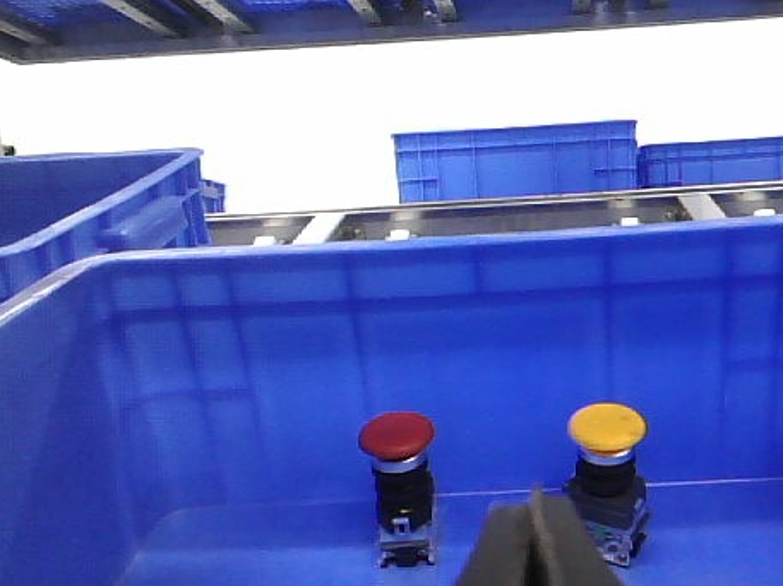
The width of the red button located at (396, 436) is 3.7 cm.
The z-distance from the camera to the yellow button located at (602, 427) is 42.4 cm.
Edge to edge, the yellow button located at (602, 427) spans 3.9 cm.
